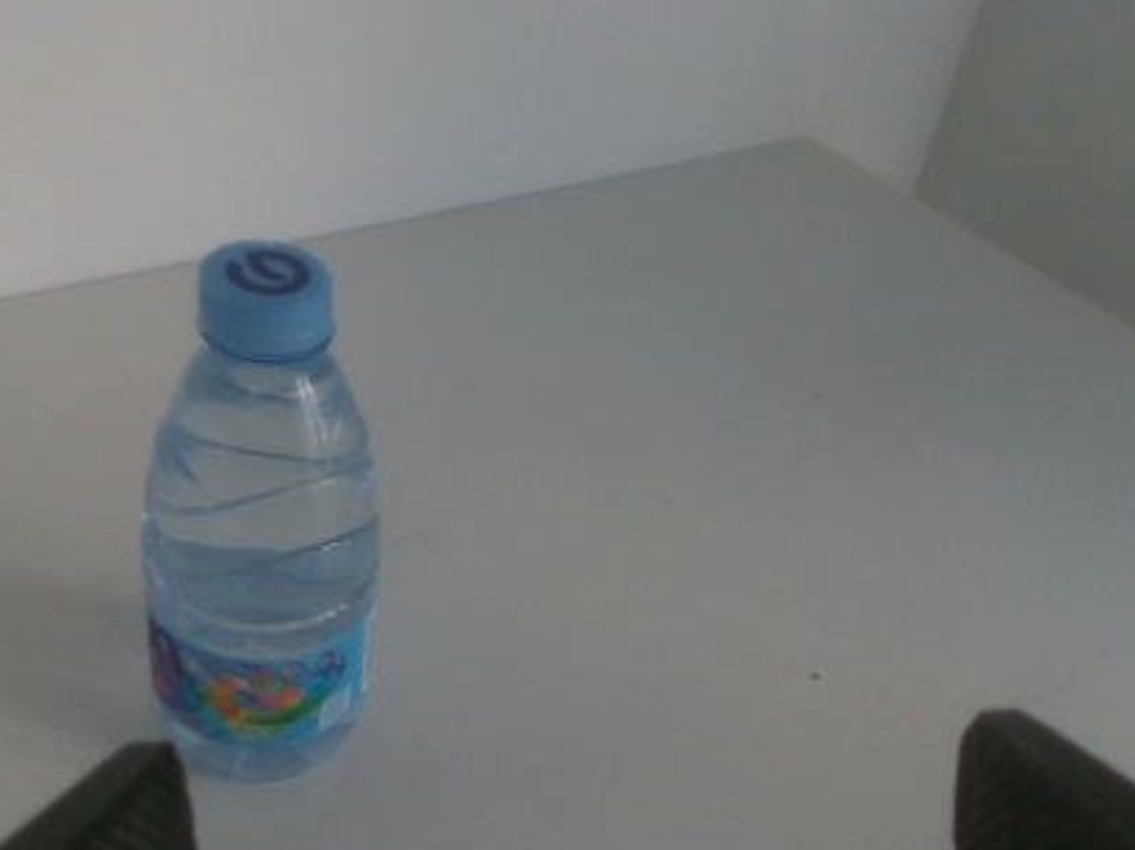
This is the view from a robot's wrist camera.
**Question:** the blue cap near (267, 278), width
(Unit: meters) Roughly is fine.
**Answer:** 0.03 meters

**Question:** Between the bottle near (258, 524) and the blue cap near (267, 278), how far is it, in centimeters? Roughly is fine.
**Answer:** 6 centimeters

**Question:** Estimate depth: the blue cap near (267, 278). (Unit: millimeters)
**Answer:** 297 millimeters

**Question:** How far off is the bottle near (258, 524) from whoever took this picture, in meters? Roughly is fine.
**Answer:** 0.32 meters

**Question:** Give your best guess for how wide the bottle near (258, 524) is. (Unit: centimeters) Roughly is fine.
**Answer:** 6 centimeters

